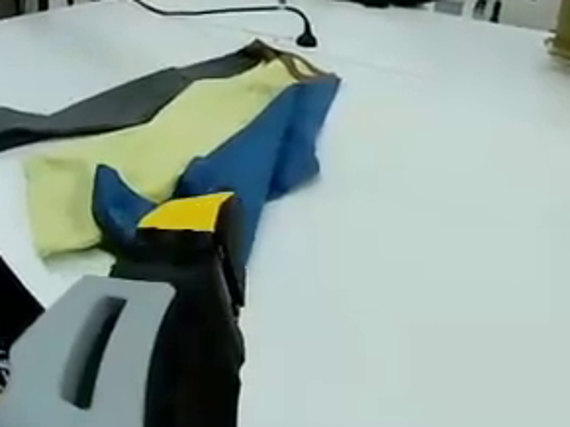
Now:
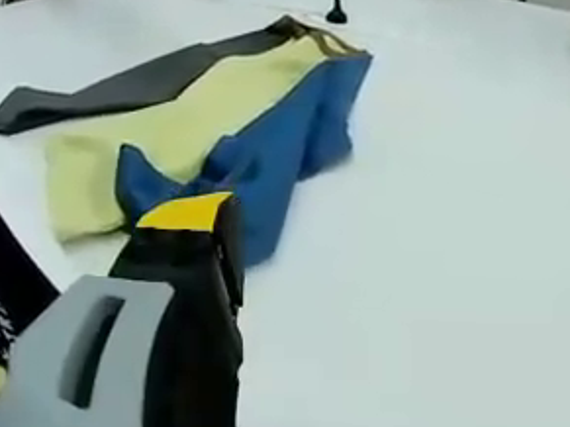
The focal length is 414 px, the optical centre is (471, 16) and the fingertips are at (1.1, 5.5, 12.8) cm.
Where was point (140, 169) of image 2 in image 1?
[115, 189]
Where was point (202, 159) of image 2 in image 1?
[175, 180]
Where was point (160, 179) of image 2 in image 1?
[136, 199]
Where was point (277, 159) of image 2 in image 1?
[247, 180]
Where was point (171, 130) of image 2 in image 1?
[145, 151]
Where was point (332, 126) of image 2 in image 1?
[299, 148]
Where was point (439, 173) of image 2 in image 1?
[407, 192]
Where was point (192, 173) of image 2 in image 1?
[166, 193]
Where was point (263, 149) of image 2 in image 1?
[233, 171]
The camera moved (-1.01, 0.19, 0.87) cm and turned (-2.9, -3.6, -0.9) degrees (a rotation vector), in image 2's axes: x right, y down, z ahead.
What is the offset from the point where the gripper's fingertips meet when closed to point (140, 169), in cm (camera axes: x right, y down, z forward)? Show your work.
Same point in image 1: (115, 189)
Lens distortion: too large to triangulate
Estimated depth ≈ 17.5 cm
Right of the camera ≈ -19.8 cm
Down from the camera ≈ 9.2 cm
Offset = (right, down, depth) - fingertips = (-19.8, 9.2, 17.5) - (1.1, 5.5, 12.8) = (-20.9, 3.7, 4.7) cm
If I closed now, would that point be between the fingertips? no
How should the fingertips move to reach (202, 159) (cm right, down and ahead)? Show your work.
Same point in image 1: (175, 180)
Lens distortion: too large to triangulate
Estimated depth ≈ 23.7 cm
Right of the camera ≈ -19.2 cm
Down from the camera ≈ 10.2 cm
Offset = (right, down, depth) - fingertips = (-19.2, 10.2, 23.7) - (1.1, 5.5, 12.8) = (-20.3, 4.7, 10.9) cm
If I closed now, would that point be between the fingertips? no
